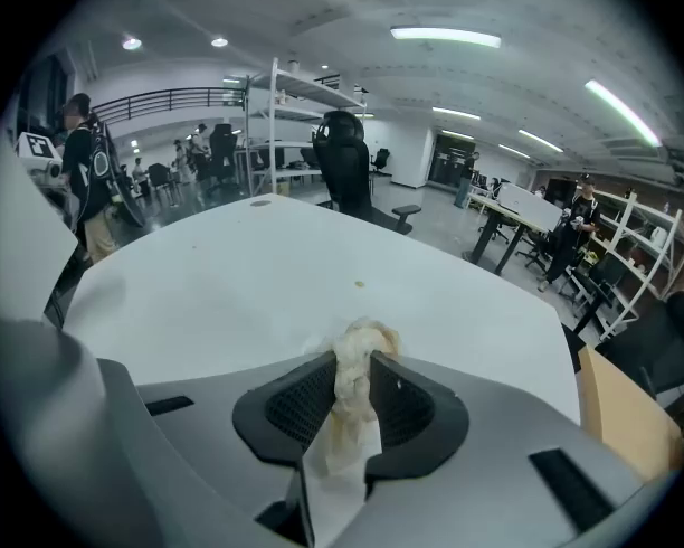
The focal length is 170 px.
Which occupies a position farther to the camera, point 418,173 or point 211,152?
point 418,173

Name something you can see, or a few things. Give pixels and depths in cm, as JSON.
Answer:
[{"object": "tissue", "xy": [364, 346], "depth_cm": 10.6}]

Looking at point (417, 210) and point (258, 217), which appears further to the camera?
point (417, 210)

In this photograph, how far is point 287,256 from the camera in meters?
0.237

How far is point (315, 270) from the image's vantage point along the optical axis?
8.49 inches

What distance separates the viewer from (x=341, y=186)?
860 mm

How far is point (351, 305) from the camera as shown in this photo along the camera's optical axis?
0.568 ft

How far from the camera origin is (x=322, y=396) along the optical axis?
0.277ft

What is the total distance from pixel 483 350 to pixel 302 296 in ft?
0.649

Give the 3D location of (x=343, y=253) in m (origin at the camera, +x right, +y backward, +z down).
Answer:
(0.003, -0.252, -0.031)

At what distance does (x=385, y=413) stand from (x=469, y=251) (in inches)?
105.18

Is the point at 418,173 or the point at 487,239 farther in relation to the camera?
the point at 418,173

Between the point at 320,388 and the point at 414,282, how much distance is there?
172 millimetres

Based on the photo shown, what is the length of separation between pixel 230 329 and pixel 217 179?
3.830 metres

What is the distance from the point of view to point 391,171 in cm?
560.0

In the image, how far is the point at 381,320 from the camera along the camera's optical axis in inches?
6.30

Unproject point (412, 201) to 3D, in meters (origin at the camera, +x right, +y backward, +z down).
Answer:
(1.828, -3.964, -1.878)

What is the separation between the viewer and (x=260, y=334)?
0.457ft
